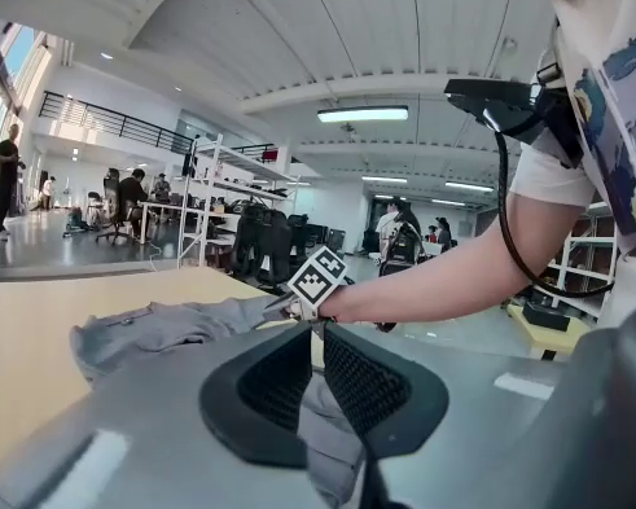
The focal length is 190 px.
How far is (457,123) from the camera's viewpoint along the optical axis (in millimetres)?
2141

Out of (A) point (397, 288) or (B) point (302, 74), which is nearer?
(A) point (397, 288)

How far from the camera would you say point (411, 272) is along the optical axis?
0.282m

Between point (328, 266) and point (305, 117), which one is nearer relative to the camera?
point (328, 266)

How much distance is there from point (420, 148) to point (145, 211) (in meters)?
5.069

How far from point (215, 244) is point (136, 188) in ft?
6.380

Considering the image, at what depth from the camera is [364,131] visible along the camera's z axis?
3.081m

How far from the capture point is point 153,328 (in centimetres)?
41.4

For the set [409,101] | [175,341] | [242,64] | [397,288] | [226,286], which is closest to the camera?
[397,288]

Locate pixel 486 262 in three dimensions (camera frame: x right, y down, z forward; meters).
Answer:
(0.214, 0.016, 0.207)

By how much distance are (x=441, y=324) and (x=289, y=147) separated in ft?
14.016

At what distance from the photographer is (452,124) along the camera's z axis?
2.212m

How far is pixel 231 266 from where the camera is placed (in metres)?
2.115

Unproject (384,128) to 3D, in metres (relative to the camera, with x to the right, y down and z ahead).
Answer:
(1.162, -2.137, 2.856)

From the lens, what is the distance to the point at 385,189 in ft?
15.884

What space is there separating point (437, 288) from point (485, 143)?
3.934 meters

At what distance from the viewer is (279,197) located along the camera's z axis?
326.6 cm

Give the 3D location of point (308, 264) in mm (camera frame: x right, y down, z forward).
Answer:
(-15, 17, 318)

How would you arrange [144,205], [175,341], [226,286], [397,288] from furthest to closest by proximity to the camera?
[144,205]
[226,286]
[175,341]
[397,288]

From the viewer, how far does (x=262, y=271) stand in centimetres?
214.0

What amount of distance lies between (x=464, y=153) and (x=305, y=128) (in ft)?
10.062

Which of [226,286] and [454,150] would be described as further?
[454,150]

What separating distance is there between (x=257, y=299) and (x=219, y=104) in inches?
117.32
